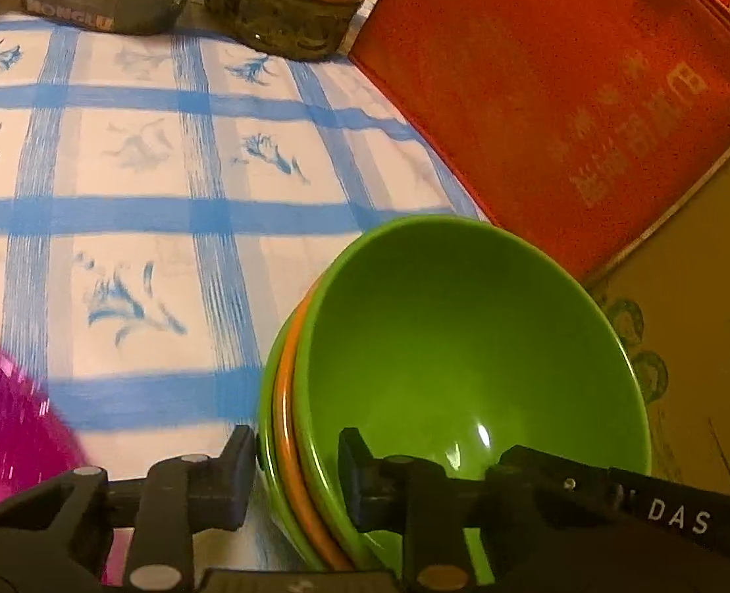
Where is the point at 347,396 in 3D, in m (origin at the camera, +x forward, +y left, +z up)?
(0.189, 0.006, -0.039)

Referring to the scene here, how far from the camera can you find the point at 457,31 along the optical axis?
38.0 centimetres

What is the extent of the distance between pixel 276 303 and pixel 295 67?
269mm

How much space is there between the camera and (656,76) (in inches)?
10.76

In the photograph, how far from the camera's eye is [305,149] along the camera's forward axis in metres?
0.360

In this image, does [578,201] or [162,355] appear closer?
[162,355]

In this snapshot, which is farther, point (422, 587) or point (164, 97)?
point (164, 97)

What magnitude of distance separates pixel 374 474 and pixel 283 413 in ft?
0.105

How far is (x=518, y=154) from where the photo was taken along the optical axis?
1.252 ft

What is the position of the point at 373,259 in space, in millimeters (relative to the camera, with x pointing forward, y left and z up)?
(175, -3, 13)

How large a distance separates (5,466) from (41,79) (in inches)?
11.45

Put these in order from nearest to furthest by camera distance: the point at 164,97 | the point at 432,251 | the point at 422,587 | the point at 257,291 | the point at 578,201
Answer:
the point at 422,587, the point at 432,251, the point at 257,291, the point at 164,97, the point at 578,201

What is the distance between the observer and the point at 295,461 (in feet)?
0.395

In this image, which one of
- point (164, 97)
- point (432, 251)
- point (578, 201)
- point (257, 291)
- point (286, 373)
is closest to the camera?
point (286, 373)

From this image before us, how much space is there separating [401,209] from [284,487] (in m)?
0.280

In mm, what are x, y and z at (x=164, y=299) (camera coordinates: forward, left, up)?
(245, 106, -1)

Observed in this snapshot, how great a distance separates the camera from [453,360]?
0.218 meters

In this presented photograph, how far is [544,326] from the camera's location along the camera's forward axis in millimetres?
206

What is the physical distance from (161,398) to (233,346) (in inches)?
1.91

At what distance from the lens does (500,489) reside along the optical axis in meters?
0.093

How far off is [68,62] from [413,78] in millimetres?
306

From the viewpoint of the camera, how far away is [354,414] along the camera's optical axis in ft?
0.623

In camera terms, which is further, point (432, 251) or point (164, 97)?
point (164, 97)
